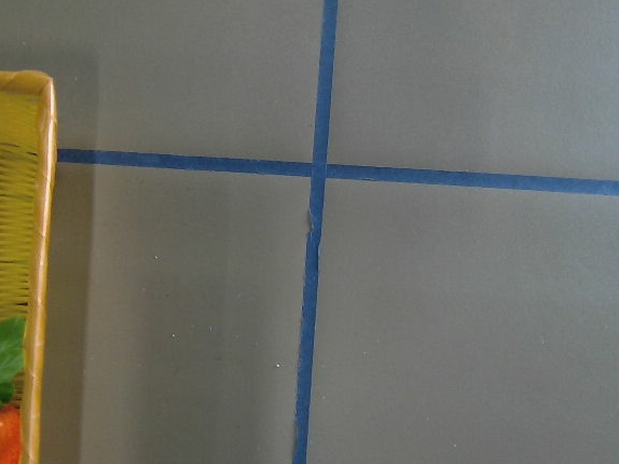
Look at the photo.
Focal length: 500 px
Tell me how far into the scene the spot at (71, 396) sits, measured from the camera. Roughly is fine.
360 mm.
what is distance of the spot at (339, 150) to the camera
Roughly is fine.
The spot at (339, 150) sits about 356 mm away.
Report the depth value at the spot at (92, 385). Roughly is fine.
I'd say 360 mm.
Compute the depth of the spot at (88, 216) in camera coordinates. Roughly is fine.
Depth: 359 mm.
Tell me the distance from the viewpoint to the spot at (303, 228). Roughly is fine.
357 mm, roughly.
